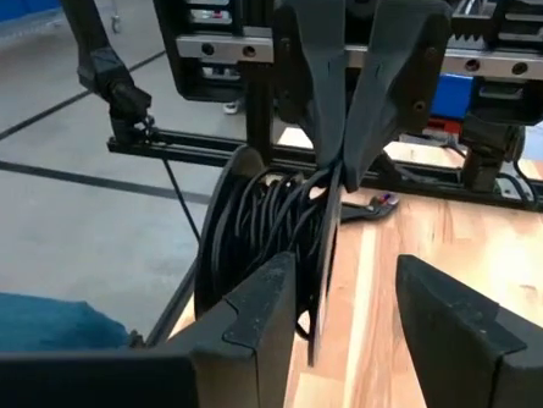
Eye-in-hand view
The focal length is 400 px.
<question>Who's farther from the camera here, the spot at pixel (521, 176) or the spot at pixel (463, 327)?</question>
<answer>the spot at pixel (521, 176)</answer>
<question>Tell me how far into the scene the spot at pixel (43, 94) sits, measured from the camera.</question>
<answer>297 cm</answer>
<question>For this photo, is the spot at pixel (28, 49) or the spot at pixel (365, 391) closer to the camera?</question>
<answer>the spot at pixel (365, 391)</answer>
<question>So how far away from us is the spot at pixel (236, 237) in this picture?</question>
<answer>13 cm</answer>
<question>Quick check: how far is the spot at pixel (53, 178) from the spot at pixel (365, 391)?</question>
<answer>210 cm</answer>
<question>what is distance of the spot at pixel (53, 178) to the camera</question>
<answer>208 cm</answer>
